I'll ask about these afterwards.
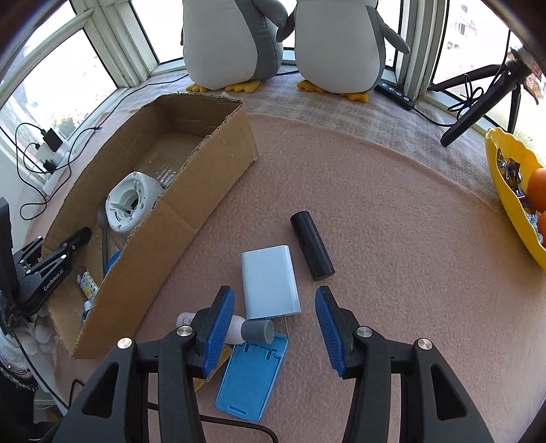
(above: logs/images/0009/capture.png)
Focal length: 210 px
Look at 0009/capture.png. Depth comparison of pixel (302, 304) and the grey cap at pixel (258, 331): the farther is pixel (302, 304).
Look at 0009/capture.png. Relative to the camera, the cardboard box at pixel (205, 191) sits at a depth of 156 mm.
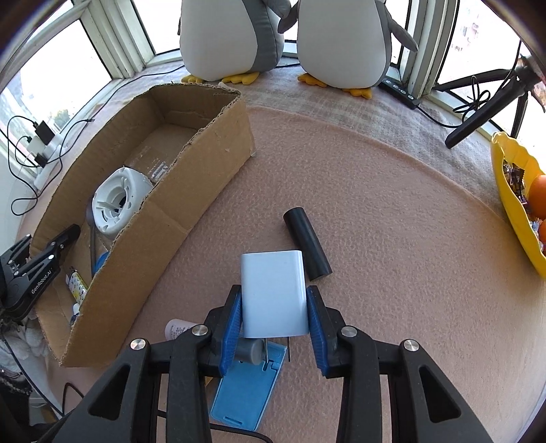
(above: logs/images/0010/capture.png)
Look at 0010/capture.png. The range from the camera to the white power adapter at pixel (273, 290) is 108 mm.
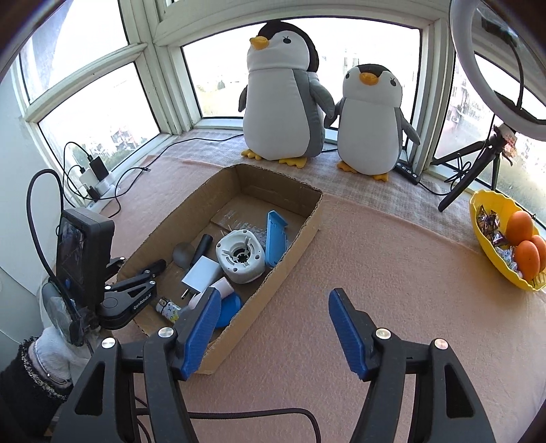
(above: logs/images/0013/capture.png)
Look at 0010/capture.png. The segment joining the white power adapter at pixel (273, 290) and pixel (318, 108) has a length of 213 mm.
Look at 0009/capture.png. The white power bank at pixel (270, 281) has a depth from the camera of 133 mm.
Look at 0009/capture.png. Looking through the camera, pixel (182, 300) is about 158 mm away.
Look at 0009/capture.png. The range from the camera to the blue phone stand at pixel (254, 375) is 126 mm.
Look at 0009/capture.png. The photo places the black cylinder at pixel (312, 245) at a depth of 148 mm.
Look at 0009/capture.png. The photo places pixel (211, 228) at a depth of 179 mm.
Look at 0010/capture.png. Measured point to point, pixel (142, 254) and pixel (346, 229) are 147 mm apart.
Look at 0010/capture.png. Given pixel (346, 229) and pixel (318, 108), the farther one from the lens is pixel (318, 108).
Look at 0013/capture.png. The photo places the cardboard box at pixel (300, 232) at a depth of 225 mm.
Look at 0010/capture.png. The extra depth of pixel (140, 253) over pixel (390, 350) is 50 mm.
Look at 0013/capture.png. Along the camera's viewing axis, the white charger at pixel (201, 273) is 247 mm out.
